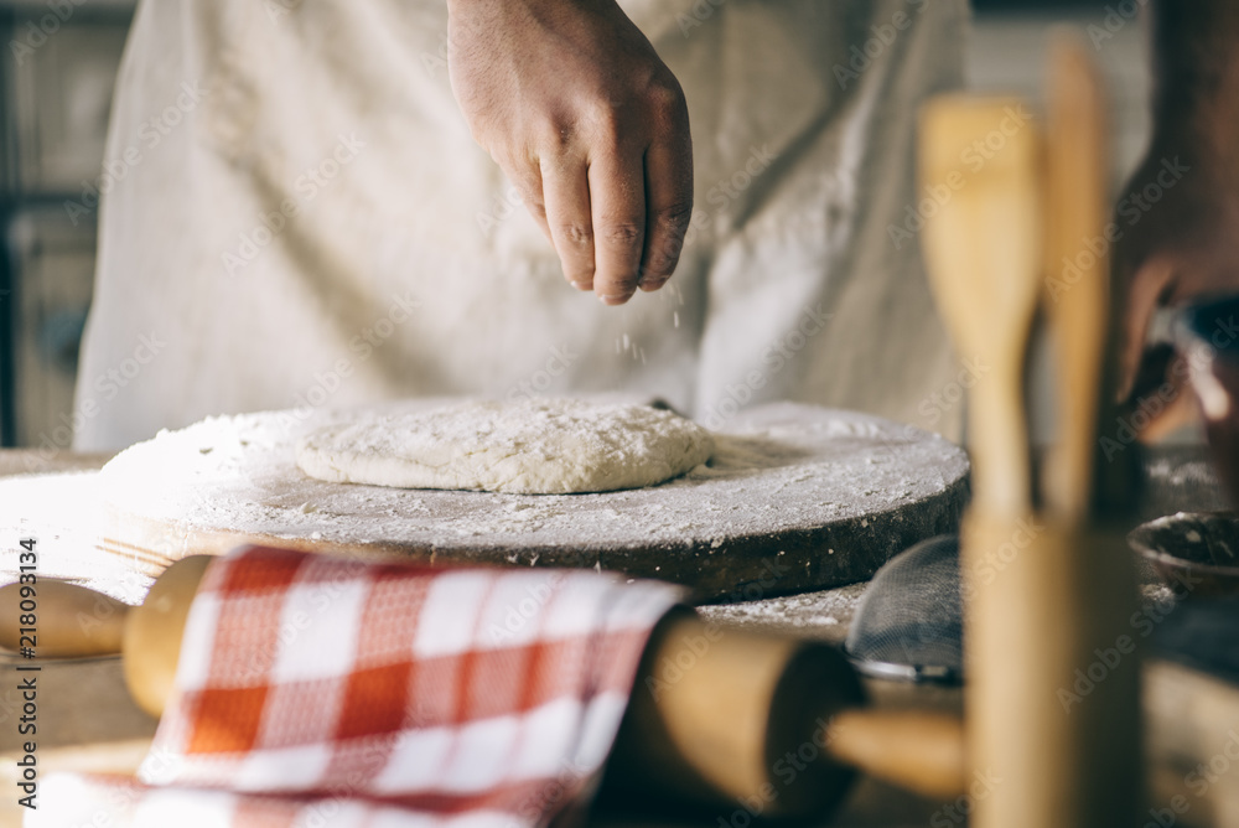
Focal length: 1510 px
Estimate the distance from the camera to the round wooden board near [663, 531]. Estimated at 61.0 cm.
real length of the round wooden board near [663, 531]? I'd guess 37.4 cm.
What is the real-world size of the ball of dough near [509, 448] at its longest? About 19.6 cm.
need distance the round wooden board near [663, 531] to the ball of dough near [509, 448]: The distance is about 12.0 cm.
